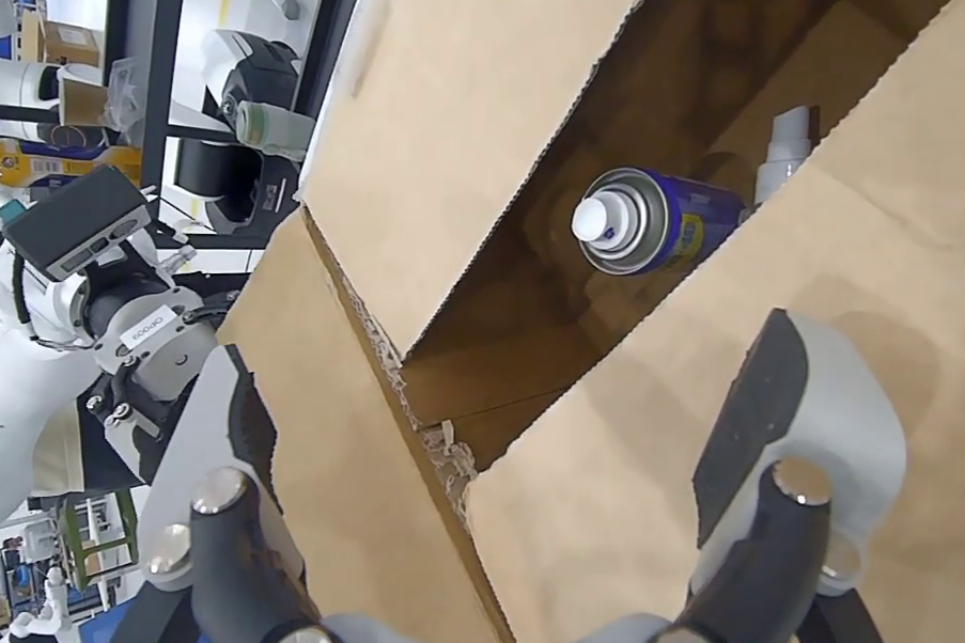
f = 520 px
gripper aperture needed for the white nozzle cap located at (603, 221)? 24 mm
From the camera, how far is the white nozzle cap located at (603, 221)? 198 mm
